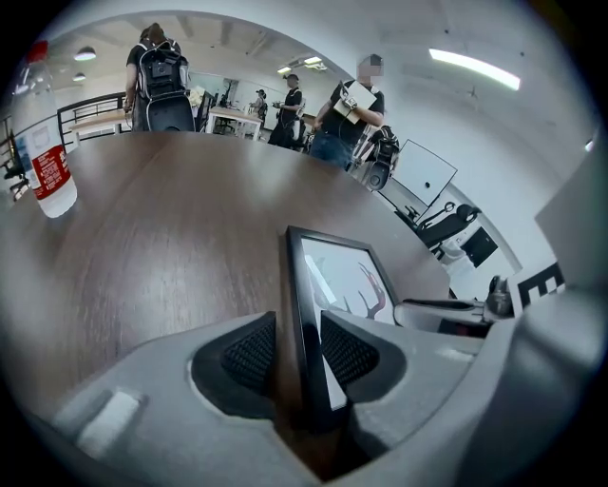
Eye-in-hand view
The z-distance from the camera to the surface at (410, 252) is thirty-four centimetres.
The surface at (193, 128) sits sixty-five centimetres from the camera.
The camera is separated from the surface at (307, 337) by ten centimetres.
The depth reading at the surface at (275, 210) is twenty-one centimetres.
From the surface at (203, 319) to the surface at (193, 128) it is one hundred sixteen centimetres.
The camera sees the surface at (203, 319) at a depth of nine centimetres.
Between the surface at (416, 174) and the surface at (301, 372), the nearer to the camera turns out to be the surface at (301, 372).
